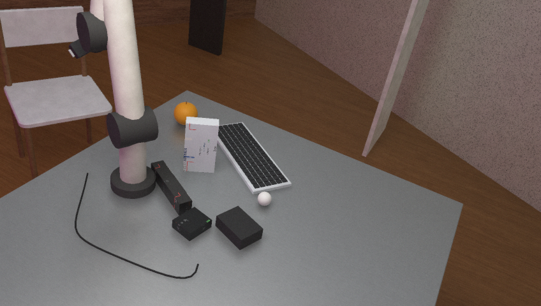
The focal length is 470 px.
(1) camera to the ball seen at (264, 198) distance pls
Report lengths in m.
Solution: The camera is 1.31 m from the ball seen at (264, 198).
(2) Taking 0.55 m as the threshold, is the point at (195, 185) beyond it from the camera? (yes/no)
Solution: yes
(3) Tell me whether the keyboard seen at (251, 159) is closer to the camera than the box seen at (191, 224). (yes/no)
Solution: no
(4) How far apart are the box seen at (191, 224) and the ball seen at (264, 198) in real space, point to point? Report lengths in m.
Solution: It comes to 0.22 m.
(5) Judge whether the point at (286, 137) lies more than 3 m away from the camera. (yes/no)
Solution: no
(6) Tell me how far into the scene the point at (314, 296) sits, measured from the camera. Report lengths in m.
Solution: Close to 1.10 m.
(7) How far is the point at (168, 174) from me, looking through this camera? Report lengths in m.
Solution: Approximately 1.32 m.
